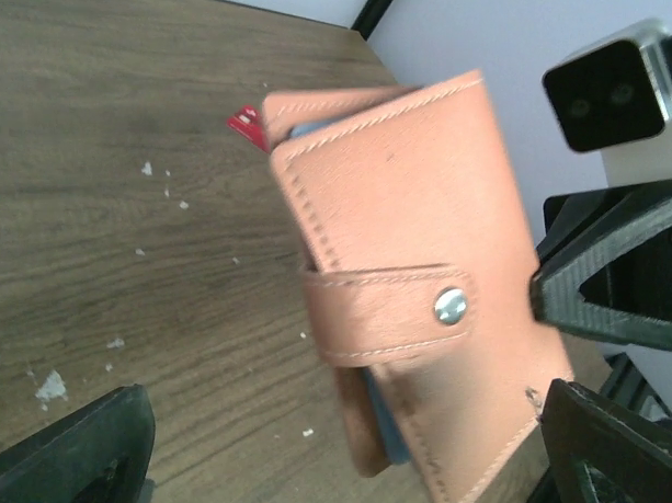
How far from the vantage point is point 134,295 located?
0.308m

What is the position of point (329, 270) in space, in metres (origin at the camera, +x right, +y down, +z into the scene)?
(-0.001, 0.004, 0.100)

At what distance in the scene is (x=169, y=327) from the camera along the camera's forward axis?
308mm

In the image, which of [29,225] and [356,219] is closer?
[356,219]

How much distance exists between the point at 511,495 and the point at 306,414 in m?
0.214

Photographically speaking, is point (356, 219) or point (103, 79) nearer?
point (356, 219)

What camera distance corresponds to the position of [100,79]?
1.329 feet

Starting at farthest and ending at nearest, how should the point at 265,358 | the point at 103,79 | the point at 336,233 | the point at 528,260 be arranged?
the point at 103,79
the point at 265,358
the point at 528,260
the point at 336,233

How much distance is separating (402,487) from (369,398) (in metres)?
0.264

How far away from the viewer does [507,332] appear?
0.413 feet

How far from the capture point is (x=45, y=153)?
0.334 metres

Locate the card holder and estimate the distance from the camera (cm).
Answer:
(407,272), 10.5 cm

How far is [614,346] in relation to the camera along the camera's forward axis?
2.062ft

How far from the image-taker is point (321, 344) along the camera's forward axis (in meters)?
0.105

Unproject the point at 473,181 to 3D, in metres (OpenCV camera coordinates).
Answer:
(0.038, -0.019, 0.118)

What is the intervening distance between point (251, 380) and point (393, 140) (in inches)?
10.03

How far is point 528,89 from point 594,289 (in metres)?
0.580

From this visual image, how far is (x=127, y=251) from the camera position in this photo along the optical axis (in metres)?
0.324
